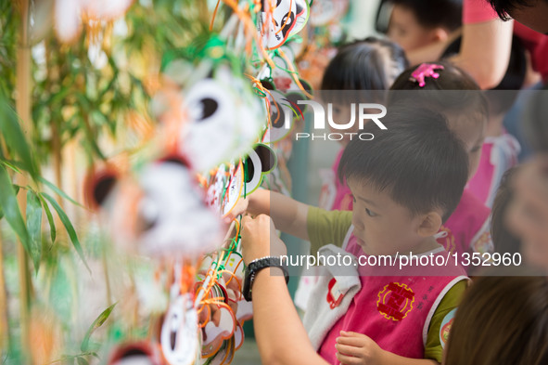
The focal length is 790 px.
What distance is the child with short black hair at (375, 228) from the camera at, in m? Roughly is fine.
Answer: Looks like 1.06 m.
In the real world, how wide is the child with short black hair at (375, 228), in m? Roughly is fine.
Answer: About 0.31 m, judging by the image.
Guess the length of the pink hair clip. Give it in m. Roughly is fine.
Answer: 0.05 m end to end.
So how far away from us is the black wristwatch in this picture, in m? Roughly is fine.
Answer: Somewhere near 1.06 m.
